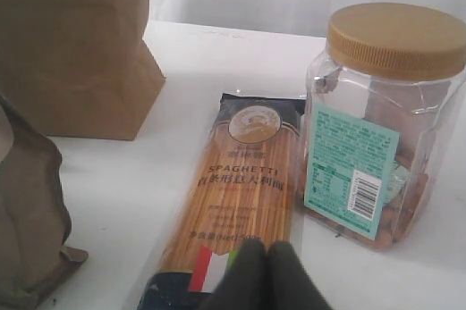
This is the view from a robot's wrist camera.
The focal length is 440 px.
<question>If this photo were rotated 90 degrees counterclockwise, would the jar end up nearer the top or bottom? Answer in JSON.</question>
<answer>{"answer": "top"}</answer>
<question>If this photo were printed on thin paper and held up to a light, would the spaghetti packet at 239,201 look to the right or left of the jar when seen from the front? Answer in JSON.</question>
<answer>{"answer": "left"}</answer>
